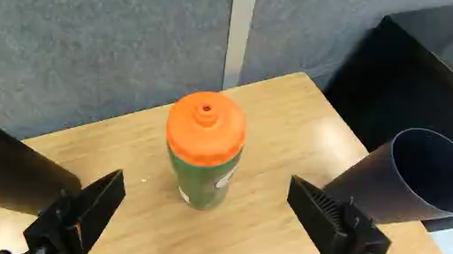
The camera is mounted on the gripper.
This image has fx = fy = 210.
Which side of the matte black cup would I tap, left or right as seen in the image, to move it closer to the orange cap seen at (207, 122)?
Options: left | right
right
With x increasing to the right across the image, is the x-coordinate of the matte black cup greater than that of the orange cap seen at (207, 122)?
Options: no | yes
yes
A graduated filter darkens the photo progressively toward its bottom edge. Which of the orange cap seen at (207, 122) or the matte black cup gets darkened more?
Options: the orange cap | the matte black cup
the matte black cup
